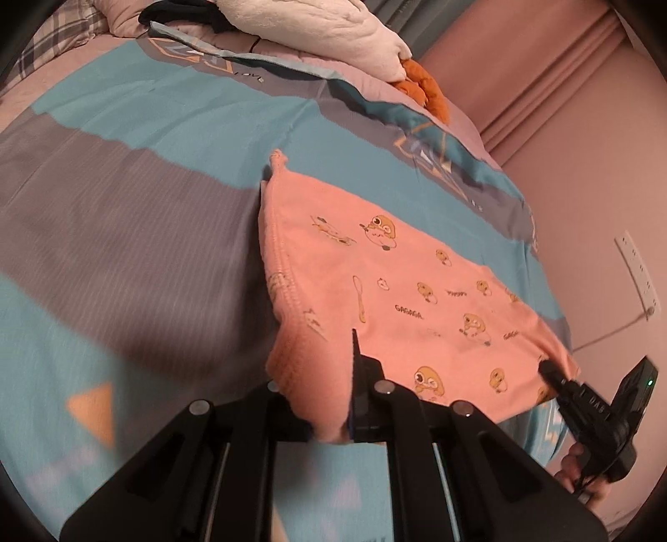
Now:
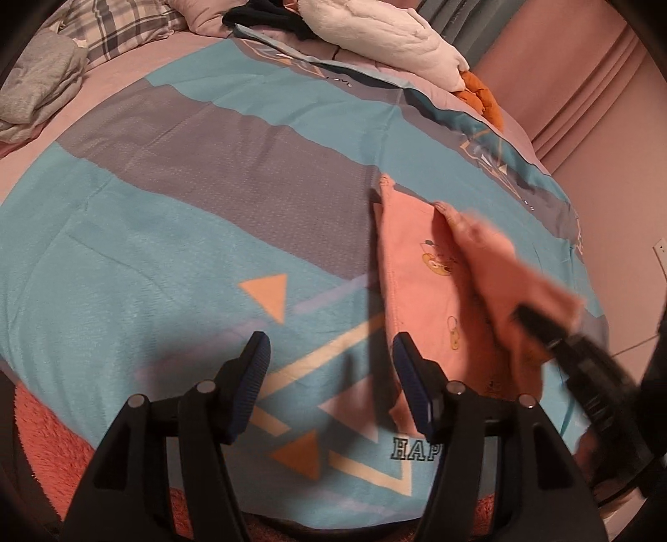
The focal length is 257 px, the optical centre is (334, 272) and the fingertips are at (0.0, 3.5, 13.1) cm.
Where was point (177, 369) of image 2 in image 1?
out of view
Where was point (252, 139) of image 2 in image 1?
[102, 176]
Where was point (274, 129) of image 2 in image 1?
[132, 157]
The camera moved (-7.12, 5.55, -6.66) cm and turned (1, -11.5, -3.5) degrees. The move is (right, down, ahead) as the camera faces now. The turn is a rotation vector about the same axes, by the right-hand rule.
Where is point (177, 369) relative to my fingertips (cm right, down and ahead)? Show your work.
Match in image 1: out of view, so can't triangulate
Depth ≈ 11.8 cm
Right of the camera ≈ -8.9 cm
Down from the camera ≈ 5.5 cm
Offset = (right, down, depth) − fingertips = (-8.9, 5.5, 11.8) − (0.0, 3.5, 13.1) = (-8.9, 2.0, -1.3) cm
Between the fingers? no
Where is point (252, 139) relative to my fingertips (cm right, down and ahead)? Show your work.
Match in image 1: (102, 176)
Lens distortion: too large to triangulate
Depth ≈ 24.0 cm
Right of the camera ≈ -8.9 cm
Down from the camera ≈ -14.4 cm
Offset = (right, down, depth) − fingertips = (-8.9, -14.4, 24.0) − (0.0, 3.5, 13.1) = (-8.9, -17.9, 10.9) cm
Between the fingers? no
